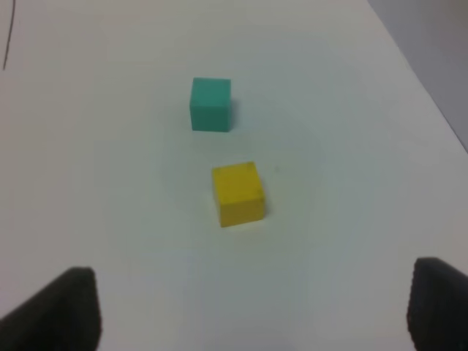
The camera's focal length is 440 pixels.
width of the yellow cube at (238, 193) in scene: 4.4 cm
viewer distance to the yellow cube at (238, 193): 39.6 cm
